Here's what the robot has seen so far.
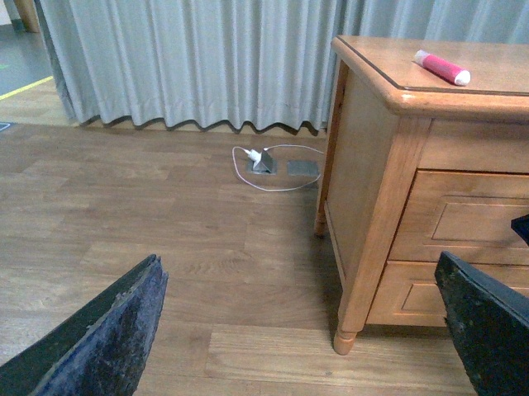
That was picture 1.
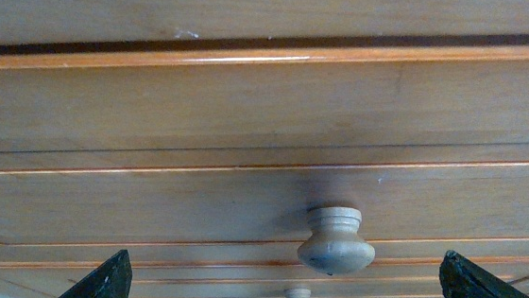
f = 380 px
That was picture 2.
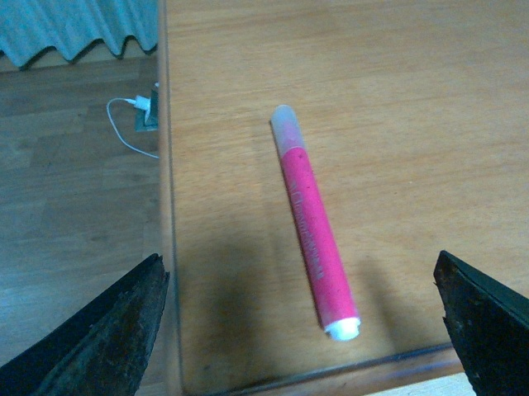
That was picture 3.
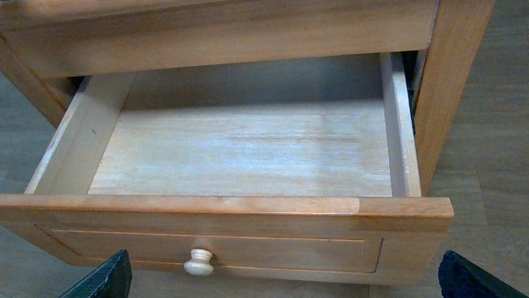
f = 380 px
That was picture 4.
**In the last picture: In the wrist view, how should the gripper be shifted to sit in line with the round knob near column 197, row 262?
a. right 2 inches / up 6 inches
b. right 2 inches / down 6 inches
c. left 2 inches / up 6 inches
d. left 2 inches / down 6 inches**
d

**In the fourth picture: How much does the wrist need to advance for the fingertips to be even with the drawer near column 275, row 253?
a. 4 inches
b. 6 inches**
b

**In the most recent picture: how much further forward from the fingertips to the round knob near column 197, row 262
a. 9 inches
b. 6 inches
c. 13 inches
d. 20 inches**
b

